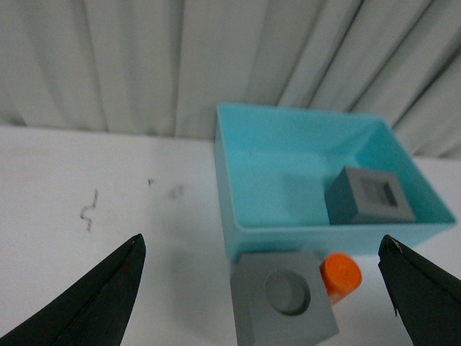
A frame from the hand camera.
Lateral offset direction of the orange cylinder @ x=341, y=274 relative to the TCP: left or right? Right.
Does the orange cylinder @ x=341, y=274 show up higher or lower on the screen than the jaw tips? Lower.
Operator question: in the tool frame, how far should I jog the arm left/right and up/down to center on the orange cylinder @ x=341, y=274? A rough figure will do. Right: 0.12 m; down: 0.19 m.
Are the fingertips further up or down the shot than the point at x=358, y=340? Up.
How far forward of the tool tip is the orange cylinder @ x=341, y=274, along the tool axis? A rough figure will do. Roughly 0.15 m.
